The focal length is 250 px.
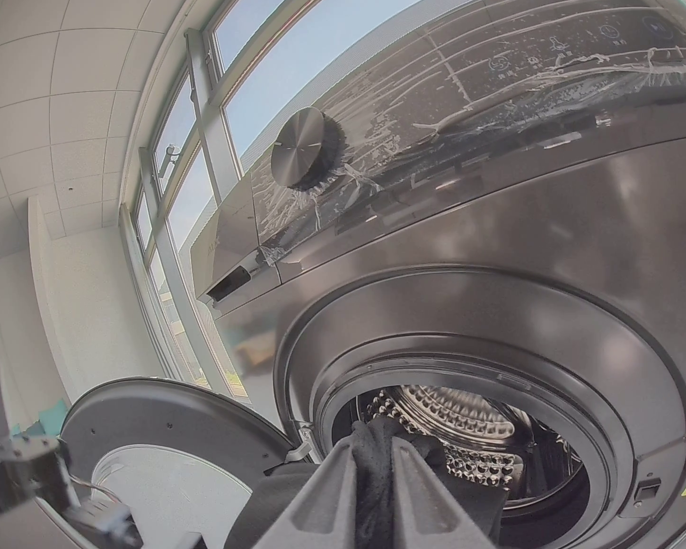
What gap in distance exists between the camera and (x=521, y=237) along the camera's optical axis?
0.106 m

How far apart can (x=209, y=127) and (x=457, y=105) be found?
172.2 cm

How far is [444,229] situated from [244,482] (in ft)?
1.208

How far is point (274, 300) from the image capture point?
237 millimetres

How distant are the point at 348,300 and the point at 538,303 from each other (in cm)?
13.1

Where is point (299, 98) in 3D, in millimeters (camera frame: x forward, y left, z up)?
(1064, 219, 846)

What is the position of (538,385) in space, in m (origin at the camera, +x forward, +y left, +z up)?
(0.113, -0.120, -0.066)

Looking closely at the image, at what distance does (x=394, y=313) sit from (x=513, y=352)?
85mm

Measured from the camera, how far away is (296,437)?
0.301 meters

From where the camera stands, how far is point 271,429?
0.929 ft

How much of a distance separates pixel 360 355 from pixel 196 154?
2167 mm

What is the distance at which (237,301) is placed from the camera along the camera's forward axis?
0.286 meters

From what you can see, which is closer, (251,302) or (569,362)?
(569,362)

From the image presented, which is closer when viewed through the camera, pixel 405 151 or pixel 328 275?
pixel 405 151

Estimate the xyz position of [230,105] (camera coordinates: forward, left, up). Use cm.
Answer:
(139.2, 73.7, 110.5)

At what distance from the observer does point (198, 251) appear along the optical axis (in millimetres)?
332

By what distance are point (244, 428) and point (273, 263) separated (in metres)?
0.210

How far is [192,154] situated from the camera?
1.707m

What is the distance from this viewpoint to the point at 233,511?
0.229 m

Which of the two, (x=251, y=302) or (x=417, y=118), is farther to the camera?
(x=251, y=302)

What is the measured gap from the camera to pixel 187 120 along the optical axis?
5.180ft

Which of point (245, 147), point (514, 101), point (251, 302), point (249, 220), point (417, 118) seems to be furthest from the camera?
point (245, 147)

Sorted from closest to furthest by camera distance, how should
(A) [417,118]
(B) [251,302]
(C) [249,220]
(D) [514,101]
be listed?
1. (D) [514,101]
2. (A) [417,118]
3. (C) [249,220]
4. (B) [251,302]
